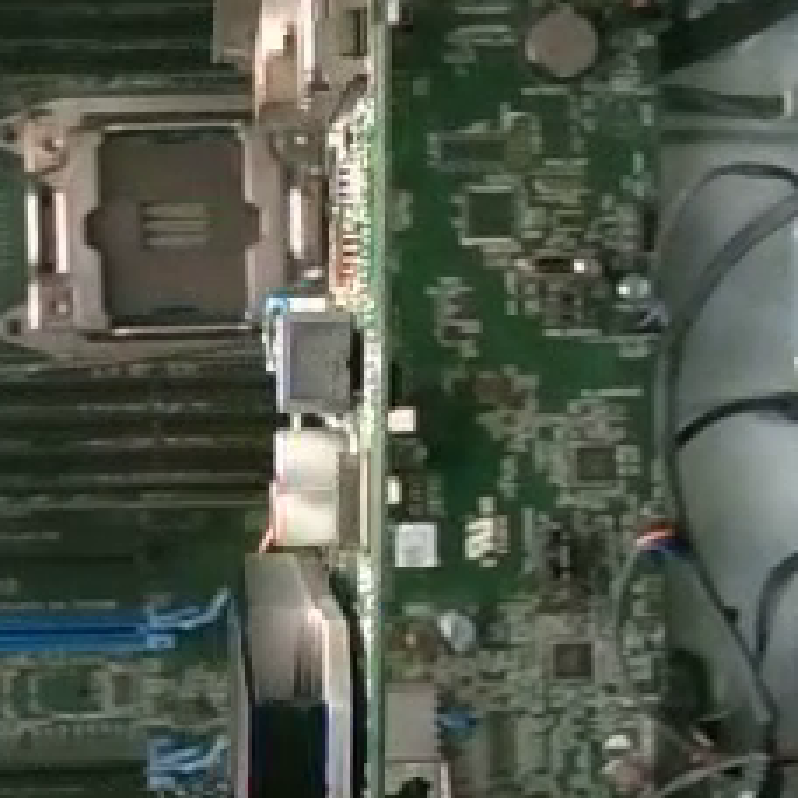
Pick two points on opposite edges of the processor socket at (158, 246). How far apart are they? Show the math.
Real size ≈ 7.4 cm
Edges: (156, 96), (161, 351)
Size in pixels = sqrt((161 - 156)^2 + (351 - 96)^2) = 255 px
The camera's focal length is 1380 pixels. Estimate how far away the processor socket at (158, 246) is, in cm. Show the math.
Distance = focal length * real size / size in pixels = 1380 * 7.4 / 255 = 40.0 cm
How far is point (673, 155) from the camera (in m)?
0.42
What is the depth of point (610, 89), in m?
0.41
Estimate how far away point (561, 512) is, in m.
0.41
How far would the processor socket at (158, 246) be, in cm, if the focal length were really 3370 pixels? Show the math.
Distance = focal length * real size / size in pixels = 3370 * 7.4 / 255 = 97.8 cm
